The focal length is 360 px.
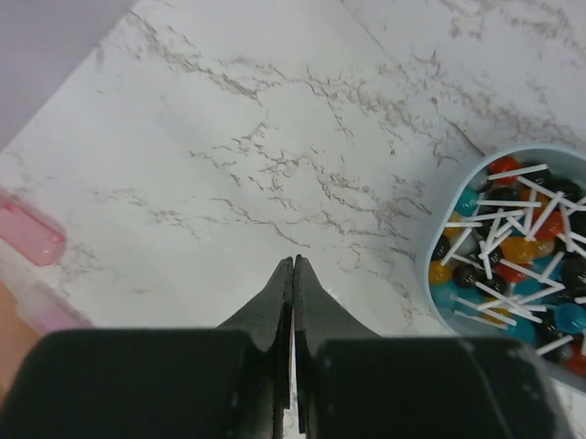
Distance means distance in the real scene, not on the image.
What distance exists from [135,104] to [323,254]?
15.9cm

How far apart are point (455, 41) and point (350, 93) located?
0.07m

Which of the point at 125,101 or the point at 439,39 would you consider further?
the point at 125,101

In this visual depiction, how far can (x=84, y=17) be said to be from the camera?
21.8 cm

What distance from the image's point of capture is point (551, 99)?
0.20m

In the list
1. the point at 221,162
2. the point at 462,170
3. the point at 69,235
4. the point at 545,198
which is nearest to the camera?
the point at 545,198

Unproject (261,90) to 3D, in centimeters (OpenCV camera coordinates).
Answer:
(-2.3, -8.1, 22.2)

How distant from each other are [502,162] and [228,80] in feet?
0.54

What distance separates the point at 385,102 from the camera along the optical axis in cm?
21.1

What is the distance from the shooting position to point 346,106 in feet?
0.70

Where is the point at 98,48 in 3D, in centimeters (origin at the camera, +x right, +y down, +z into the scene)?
(-13.4, -11.6, 23.8)

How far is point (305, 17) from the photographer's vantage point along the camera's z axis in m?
0.21

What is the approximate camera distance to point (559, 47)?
19.3 cm

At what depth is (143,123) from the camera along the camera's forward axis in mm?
237

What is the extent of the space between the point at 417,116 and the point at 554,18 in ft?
0.28

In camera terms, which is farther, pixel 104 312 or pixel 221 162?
pixel 104 312

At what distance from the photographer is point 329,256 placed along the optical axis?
0.22 meters
